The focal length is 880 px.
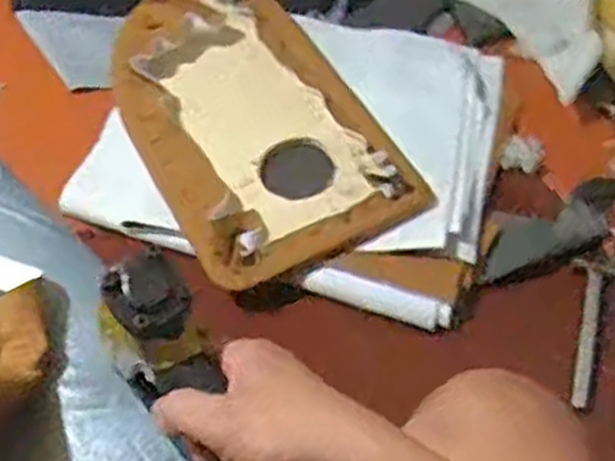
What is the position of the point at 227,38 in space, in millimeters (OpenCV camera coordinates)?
(-99, -240, 1087)

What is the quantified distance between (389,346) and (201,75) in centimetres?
40.8

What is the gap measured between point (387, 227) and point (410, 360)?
5.43 inches

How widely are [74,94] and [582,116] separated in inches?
25.44

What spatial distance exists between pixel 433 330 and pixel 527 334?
0.096 meters

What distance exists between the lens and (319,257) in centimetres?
91.4

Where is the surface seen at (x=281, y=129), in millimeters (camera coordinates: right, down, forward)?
(-30, -115, 995)

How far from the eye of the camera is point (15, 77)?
1171 mm

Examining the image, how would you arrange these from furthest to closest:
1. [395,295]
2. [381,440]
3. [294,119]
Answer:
1. [294,119]
2. [395,295]
3. [381,440]

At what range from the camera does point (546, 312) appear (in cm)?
91.0

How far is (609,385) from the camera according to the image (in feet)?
2.796

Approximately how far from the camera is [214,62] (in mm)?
1072

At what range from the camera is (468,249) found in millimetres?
929

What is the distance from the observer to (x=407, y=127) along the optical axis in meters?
1.028

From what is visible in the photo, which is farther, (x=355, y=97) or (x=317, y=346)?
(x=355, y=97)

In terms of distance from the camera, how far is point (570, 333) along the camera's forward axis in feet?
2.987

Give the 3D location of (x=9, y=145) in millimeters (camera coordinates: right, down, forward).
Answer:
(-389, -111, 1121)

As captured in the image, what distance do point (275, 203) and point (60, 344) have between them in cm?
37.8

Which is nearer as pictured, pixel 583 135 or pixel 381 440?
pixel 381 440

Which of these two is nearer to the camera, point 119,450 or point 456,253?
point 119,450

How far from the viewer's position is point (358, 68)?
1095mm

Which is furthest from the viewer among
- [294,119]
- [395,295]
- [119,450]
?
[294,119]

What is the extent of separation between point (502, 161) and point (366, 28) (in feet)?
0.857
